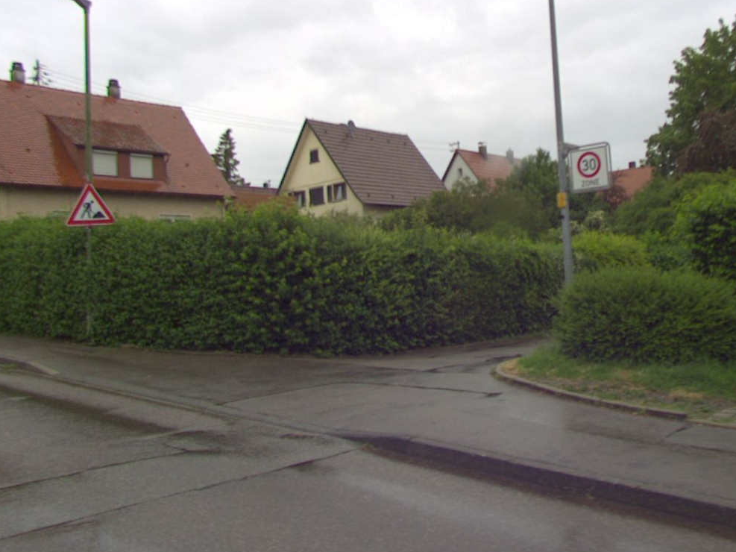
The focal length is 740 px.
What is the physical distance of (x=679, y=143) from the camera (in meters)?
34.1

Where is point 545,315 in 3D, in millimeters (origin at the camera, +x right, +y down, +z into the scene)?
(4541, 984, 18641)

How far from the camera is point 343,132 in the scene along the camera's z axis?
48887mm

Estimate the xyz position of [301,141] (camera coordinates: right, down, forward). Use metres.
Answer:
(-4.08, -8.29, 47.45)

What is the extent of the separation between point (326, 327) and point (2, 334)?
7748mm

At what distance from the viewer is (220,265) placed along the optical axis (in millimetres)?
12910

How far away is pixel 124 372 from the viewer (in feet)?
44.5

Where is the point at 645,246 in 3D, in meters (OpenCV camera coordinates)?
(8.77, -0.89, 22.70)

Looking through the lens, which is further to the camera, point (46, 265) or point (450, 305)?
point (450, 305)

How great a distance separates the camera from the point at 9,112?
34.0 meters

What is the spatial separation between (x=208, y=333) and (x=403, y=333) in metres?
3.87

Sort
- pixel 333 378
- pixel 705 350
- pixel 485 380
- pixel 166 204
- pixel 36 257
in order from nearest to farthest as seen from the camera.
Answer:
pixel 705 350, pixel 333 378, pixel 36 257, pixel 485 380, pixel 166 204

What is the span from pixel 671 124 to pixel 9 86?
3193 centimetres

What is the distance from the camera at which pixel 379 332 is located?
14451mm

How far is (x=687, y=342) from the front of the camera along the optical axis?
8.21 m

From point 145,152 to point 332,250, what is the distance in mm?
24079

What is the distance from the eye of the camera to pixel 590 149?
34.8ft

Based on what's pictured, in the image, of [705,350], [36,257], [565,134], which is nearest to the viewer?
[705,350]

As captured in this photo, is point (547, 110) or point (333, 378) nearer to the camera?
point (547, 110)

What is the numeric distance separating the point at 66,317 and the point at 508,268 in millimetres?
9259

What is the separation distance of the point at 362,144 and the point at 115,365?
37.5 metres

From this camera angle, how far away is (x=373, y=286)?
1422 centimetres

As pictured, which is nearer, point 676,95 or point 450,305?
point 450,305
